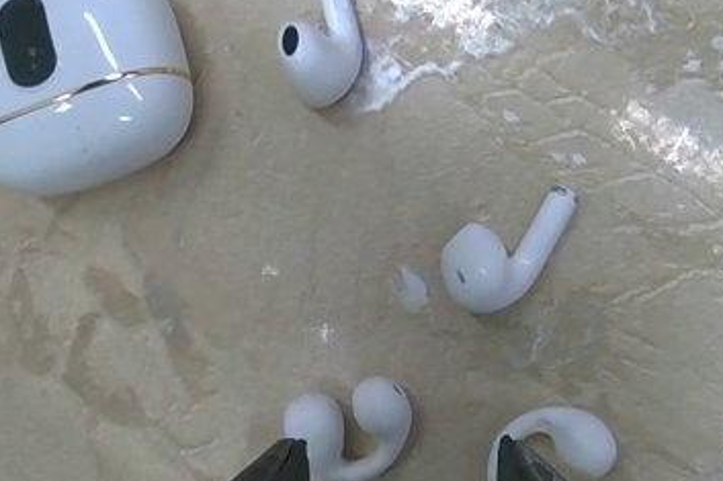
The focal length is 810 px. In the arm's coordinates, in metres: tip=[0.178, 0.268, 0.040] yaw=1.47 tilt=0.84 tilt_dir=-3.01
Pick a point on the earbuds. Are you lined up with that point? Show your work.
Earbuds: pixel (506, 256)
Where the gripper would land if lowered vertically: (435, 433)
Gap right in the image ≈ 0.016 m
Gap up in the image ≈ 0.038 m
Image right, in the arm's axes = (cos(yaw), sin(yaw)) = (cos(1.47), sin(1.47)) = (0.101, 0.995)
Image up, in the arm's axes = (-sin(yaw), cos(yaw)) = (-0.995, 0.101)
Move = gap right × image right + gap up × image up = 0.016 × (0.101, 0.995) + 0.038 × (-0.995, 0.101) = (-0.036, 0.020) m
New position = tip + move = (0.178, 0.268) + (-0.036, 0.020) = (0.142, 0.288) m
Length of the move = √((-0.036)² + 0.020²) = 0.041 m
Lined up (within 0.02 m)? 0.041 ≥ 0.02, so no
